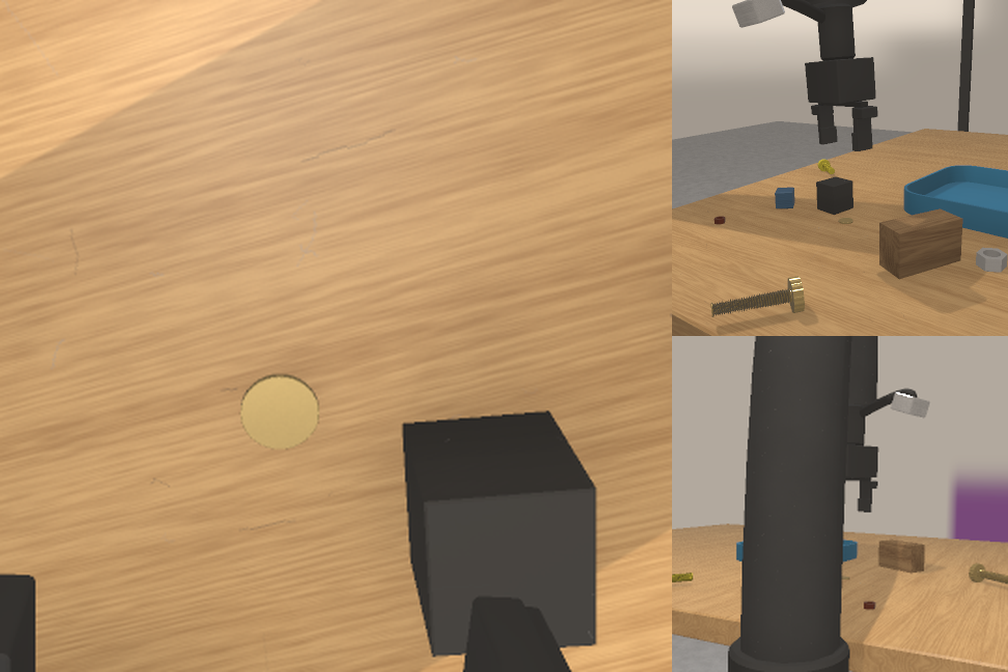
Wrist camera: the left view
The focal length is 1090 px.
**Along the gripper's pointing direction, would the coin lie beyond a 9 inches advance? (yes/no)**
no

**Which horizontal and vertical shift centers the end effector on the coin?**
Slide 0.4 inches right and 0.0 inches up.

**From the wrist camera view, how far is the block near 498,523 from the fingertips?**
3.1 inches.

